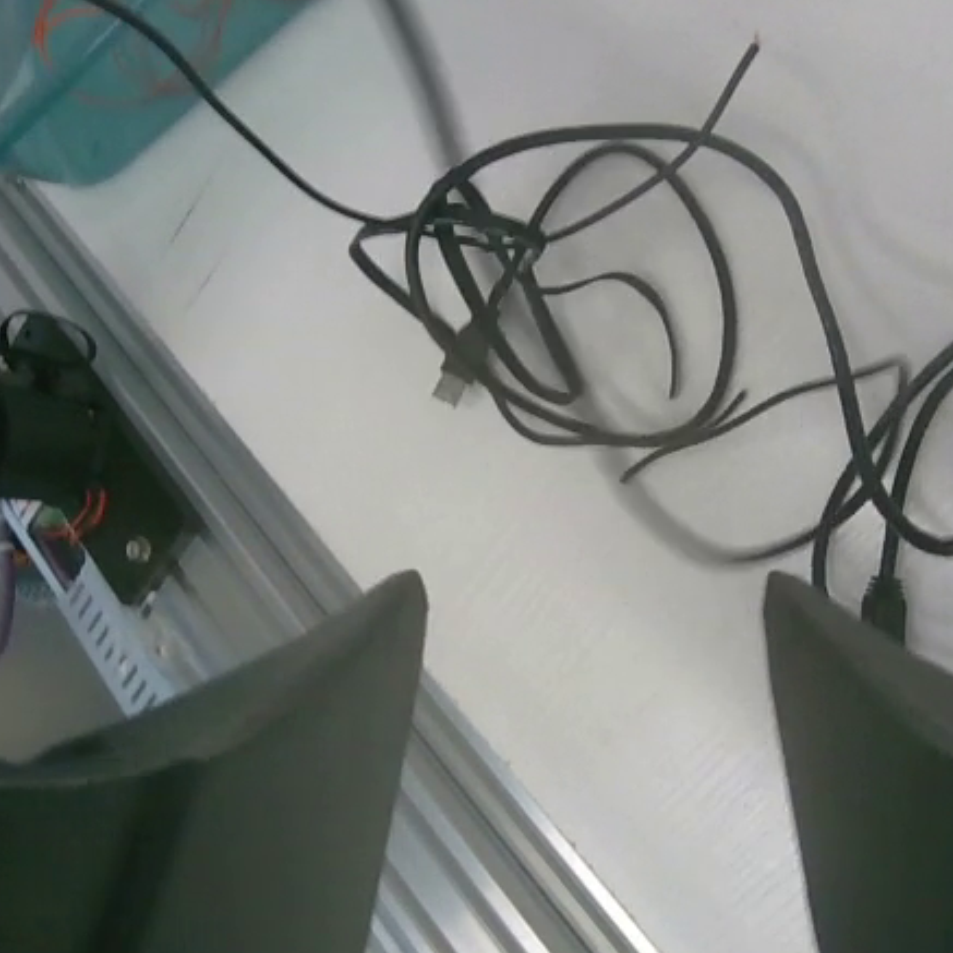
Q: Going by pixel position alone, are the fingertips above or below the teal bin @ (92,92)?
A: below
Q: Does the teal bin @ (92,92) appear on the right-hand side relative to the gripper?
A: no
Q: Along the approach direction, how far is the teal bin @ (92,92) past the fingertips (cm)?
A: 35
